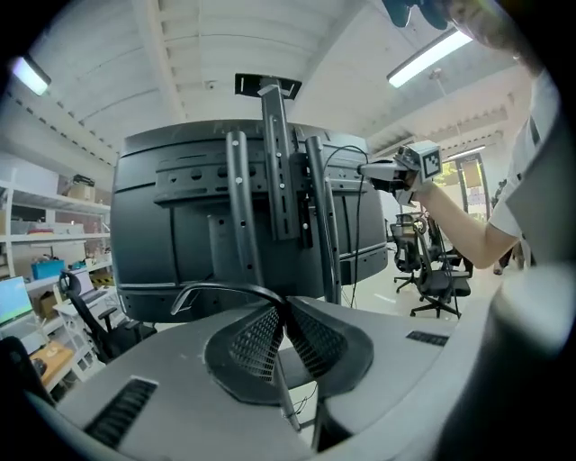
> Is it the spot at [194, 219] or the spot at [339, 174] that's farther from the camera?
spot at [339, 174]
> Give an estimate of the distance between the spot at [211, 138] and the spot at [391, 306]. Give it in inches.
102.9
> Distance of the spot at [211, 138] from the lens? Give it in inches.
15.0
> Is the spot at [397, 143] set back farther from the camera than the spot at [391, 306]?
yep
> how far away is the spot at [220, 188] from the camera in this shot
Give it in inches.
12.0
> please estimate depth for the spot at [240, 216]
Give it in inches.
10.7
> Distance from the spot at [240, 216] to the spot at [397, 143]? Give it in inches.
170.8
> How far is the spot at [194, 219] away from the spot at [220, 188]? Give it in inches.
5.4
